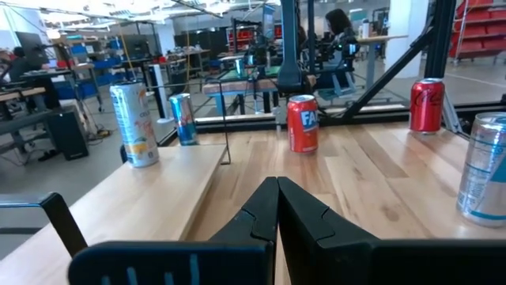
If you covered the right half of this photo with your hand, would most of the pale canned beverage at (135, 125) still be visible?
Yes.
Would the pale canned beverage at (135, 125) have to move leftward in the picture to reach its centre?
No.
